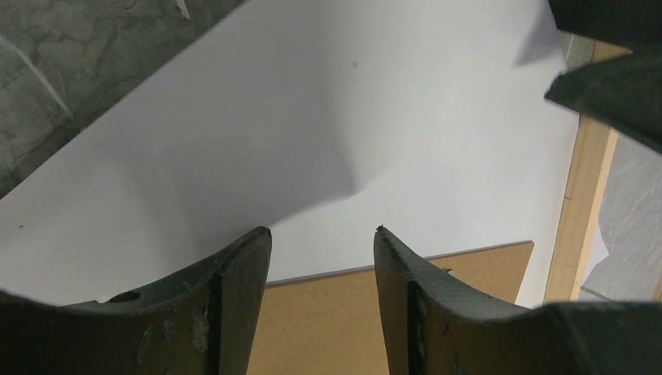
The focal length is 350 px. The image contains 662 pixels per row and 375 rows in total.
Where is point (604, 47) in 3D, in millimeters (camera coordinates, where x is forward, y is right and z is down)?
(227, 178, -91)

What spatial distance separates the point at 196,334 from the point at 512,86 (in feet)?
0.68

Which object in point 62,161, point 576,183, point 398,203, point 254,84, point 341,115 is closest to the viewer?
point 62,161

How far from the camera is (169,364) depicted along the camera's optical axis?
63mm

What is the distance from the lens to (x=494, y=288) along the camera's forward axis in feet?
0.86

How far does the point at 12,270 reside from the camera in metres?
0.11

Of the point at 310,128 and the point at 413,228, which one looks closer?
the point at 310,128

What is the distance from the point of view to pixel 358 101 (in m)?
0.15

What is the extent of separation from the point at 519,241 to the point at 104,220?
0.26 meters

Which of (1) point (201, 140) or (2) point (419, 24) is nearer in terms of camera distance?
(1) point (201, 140)

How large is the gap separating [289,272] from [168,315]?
104 mm

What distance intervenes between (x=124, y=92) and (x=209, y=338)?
3.16 inches

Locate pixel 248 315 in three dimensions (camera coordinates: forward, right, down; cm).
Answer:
(12.1, -2.8, 4.4)

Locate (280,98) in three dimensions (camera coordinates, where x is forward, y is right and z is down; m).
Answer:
(0.137, -0.020, -0.035)

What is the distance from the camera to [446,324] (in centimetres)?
5.6

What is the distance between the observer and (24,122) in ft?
0.33

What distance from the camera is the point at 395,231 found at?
0.630ft

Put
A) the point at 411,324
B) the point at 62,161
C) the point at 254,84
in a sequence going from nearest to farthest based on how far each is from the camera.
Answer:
the point at 411,324
the point at 62,161
the point at 254,84

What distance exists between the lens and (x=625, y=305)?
0.03 metres

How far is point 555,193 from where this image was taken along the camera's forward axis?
0.876 ft

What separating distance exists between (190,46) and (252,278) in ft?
0.27

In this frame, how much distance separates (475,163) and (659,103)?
0.09 metres

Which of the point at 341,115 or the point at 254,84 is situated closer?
the point at 254,84
